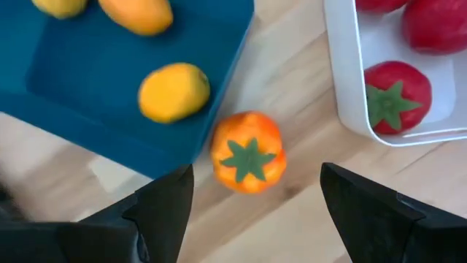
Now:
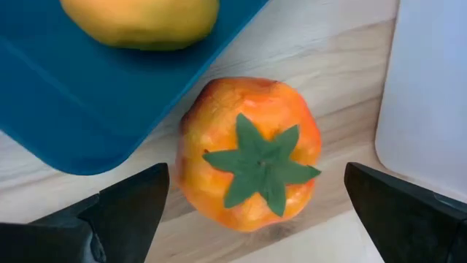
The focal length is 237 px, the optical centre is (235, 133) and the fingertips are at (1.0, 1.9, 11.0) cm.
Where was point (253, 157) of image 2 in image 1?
[242, 157]
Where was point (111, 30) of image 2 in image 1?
[165, 118]
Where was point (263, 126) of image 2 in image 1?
[240, 141]
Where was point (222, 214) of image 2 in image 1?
[238, 186]
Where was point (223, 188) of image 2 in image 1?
[233, 175]
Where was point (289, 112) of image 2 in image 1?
[252, 130]
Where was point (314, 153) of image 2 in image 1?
[271, 146]
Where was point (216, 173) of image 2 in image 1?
[228, 169]
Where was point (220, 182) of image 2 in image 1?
[231, 172]
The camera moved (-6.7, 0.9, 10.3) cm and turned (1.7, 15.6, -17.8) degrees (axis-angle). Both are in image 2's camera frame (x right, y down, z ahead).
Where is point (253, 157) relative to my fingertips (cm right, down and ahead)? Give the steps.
Match in image 1: (242, 157)
Lens distortion: small
Corrected for the turn = (242, 157) rotated by (-1.7, -15.6, 17.8) degrees = (168, 156)
Disparity in x = 168 - 253 = -85 px
Pixels from centre = 168 - 235 = -67 px
Depth = (focal length × move right - pixels from centre × move ahead) / disparity = (237 × (-6.7) - (-67) × 10.3) / (-85) = (-1587.9 - (-690.1)) / (-85) = -897.8 / (-85) = 10.6 cm
Right of the camera = (x - centre x) × depth / focal length = (253 - 235) × 10.6 / 237 = 0.8 cm
Down from the camera = (y - centre y) × depth / focal length = (157 - 133) × 10.6 / 237 = 1.1 cm
Offset = (right, down, depth) - fingertips = (0.8, 1.1, 10.6) - (1.0, 1.9, 11.0) = (-0.2, -0.8, -0.4) cm
Between the fingers? yes
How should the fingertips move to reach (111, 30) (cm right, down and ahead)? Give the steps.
Match in image 1: (165, 118)
Lens distortion: small
Corrected for the turn = (165, 118) rotated by (-1.7, -15.6, 17.8) degrees = (96, 90)
Disparity in y = 90 - 30 = 60 px
Pixels from centre = 90 - 133 = -43 px
Depth = (focal length × move down - pixels from centre × move ahead) / disparity = (237 × 0.9 - (-43) × 10.3) / 60 = (213.3 - (-442.9)) / 60 = 656.2 / 60 = 10.9 cm
Right of the camera = (x - centre x) × depth / focal length = (111 - 235) × 10.9 / 237 = -5.7 cm
Down from the camera = (y - centre y) × depth / focal length = (30 - 133) × 10.9 / 237 = -4.7 cm
Offset = (right, down, depth) - fingertips = (-5.7, -4.7, 10.9) - (1.0, 1.9, 11.0) = (-6.7, -6.6, -0.1) cm
Between the fingers? no
